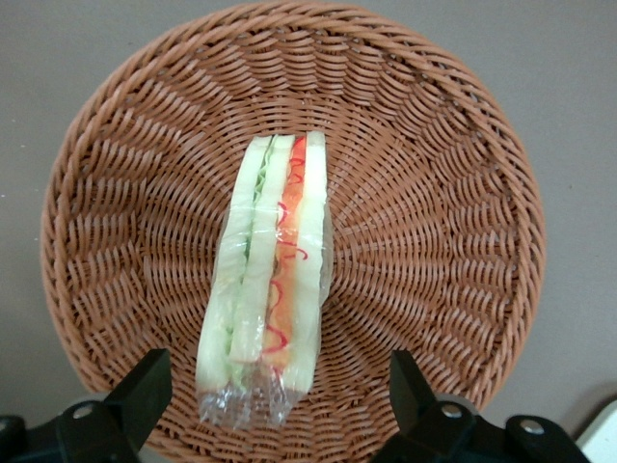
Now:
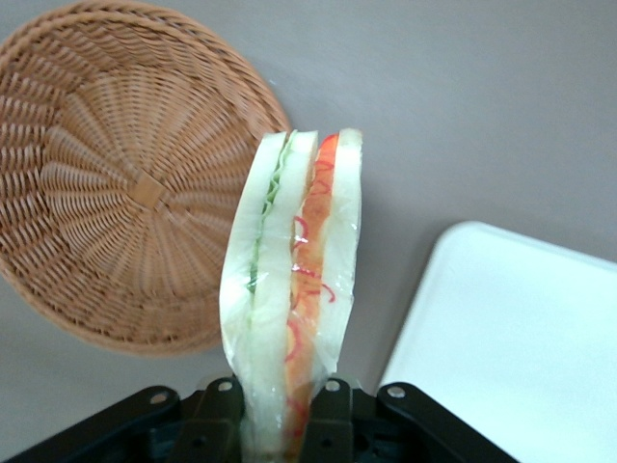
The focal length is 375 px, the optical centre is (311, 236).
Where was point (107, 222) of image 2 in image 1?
hidden
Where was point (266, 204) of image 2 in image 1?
moved
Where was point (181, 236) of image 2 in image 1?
hidden
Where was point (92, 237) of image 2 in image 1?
[186, 290]
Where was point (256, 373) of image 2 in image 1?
moved
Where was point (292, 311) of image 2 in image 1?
moved
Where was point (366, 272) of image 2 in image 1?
hidden
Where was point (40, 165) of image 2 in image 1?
[151, 176]
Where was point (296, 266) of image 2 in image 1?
moved
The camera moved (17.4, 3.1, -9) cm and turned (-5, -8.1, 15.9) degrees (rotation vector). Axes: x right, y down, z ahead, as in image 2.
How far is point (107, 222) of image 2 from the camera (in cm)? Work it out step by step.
Match in image 1: hidden, so can't triangulate
Depth ~ 35.8 cm
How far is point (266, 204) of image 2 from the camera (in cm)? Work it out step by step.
Match in image 1: it moved, so can't triangulate
Depth ~ 15.3 cm
